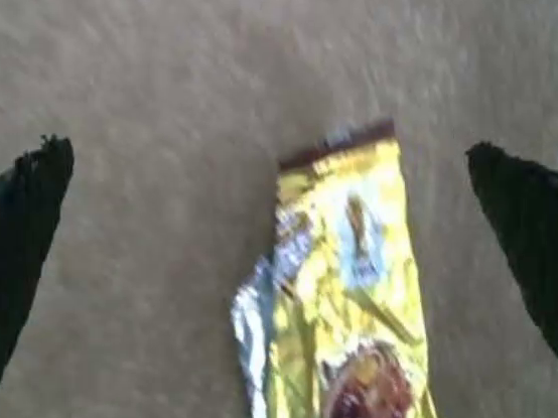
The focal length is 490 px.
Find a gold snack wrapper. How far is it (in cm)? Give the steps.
Position in the image: (349, 392)
Edge pixels: (273, 323), (420, 298)
Size in the image = √((420 - 273)² + (323 - 298)²) = 149 px
True size ≈ 5.7 cm
Distance from the camera = focal length × true size / size in the image = 490 × 5.7 / 149 = 18.7 cm
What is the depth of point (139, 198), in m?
0.20
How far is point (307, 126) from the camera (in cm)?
22.4
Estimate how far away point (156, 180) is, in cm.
19.9
